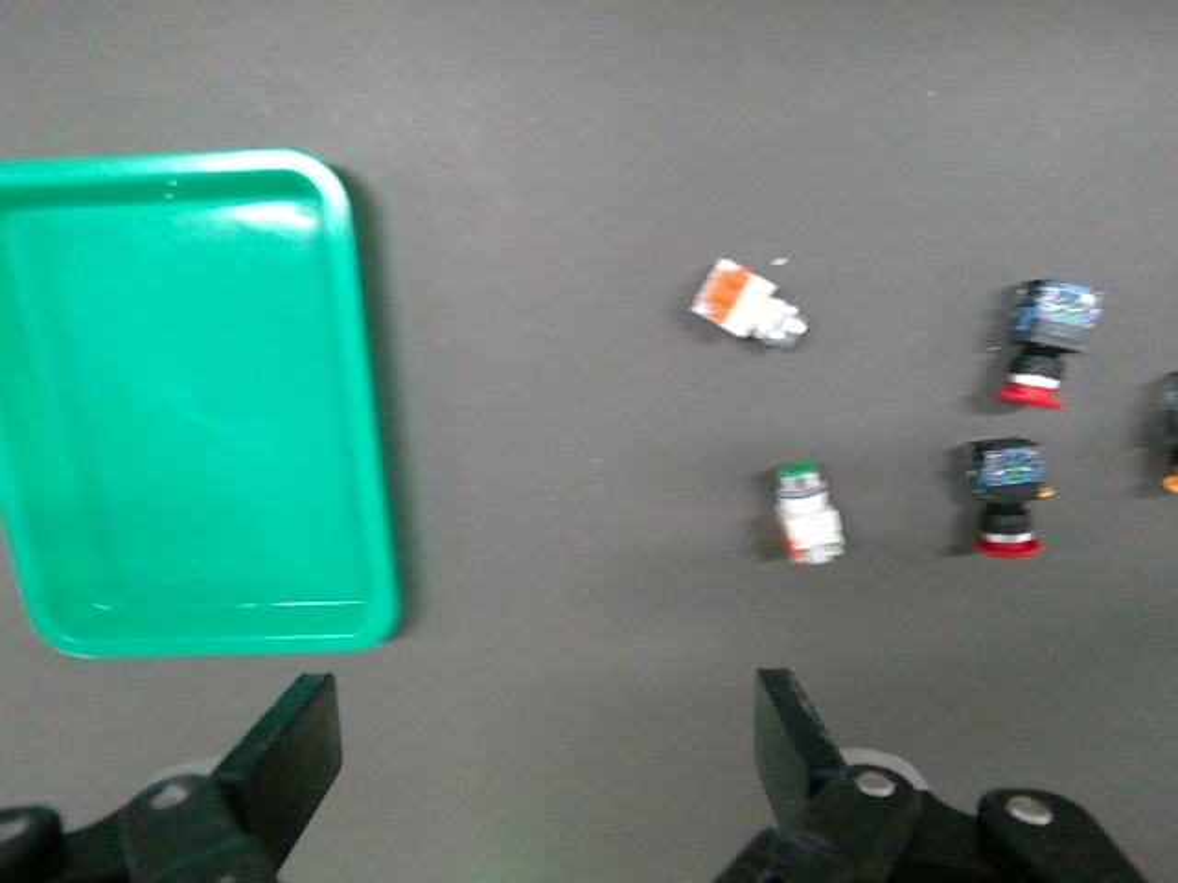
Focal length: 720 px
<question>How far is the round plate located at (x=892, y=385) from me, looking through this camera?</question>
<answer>I can't see the round plate here.</answer>
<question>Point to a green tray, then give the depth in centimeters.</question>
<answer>(x=184, y=403), 48.8 cm</answer>
